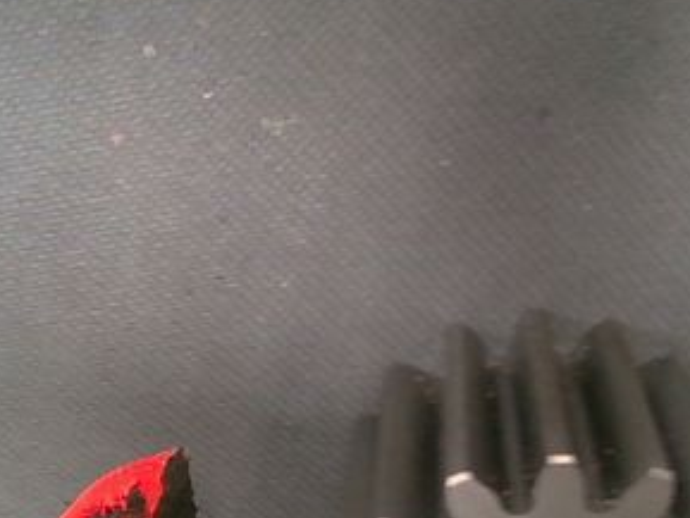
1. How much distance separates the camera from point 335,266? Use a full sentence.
Point 335,266 has a depth from the camera of 10.0 centimeters.
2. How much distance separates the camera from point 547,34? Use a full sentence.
Point 547,34 has a depth from the camera of 8.7 centimeters.
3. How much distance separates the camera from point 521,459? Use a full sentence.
Point 521,459 has a depth from the camera of 8.6 centimeters.
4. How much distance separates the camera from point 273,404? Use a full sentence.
Point 273,404 has a depth from the camera of 10.9 centimeters.
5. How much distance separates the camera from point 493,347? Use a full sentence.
Point 493,347 has a depth from the camera of 10.3 centimeters.
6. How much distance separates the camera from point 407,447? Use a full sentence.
Point 407,447 has a depth from the camera of 9.4 centimeters.
